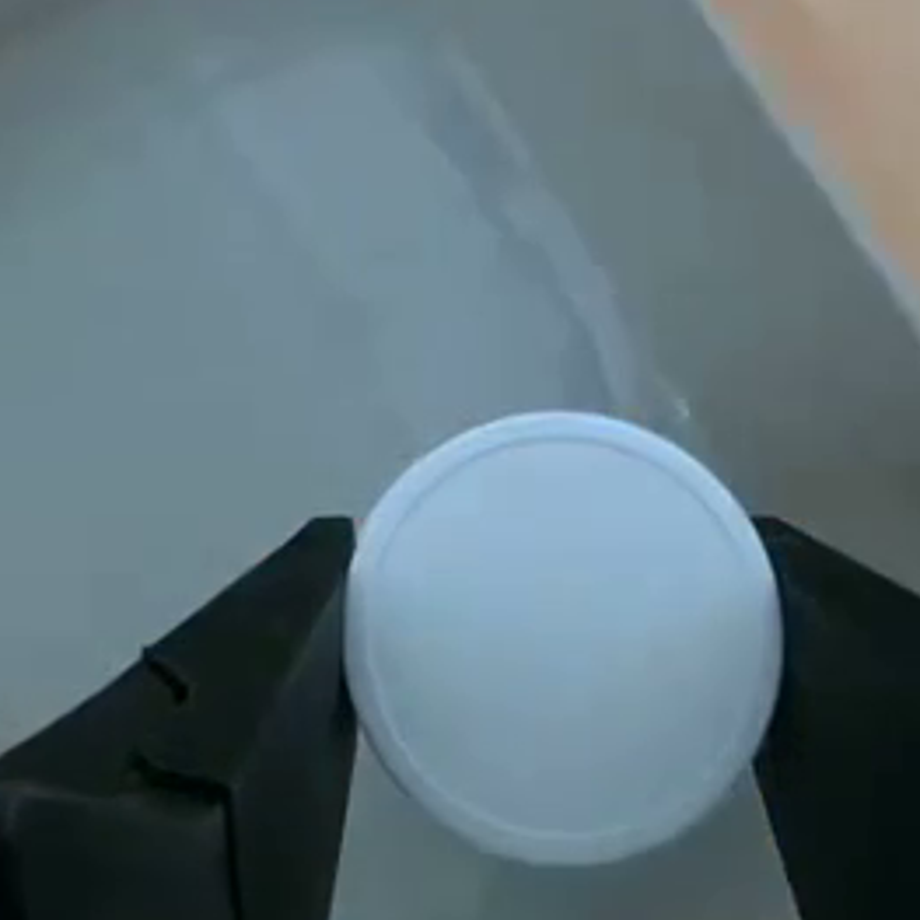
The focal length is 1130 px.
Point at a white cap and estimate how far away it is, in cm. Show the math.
Pixel: (557, 592)
Edge pixels: (563, 414), (563, 862)
Apparent size = 862 - 414 = 448 px
Real size ≈ 3.3 cm
Distance = focal length × real size / apparent size = 1130 × 3.3 / 448 = 8.3 cm
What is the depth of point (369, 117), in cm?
18.7
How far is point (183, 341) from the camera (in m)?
0.184
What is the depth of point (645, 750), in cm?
8.3
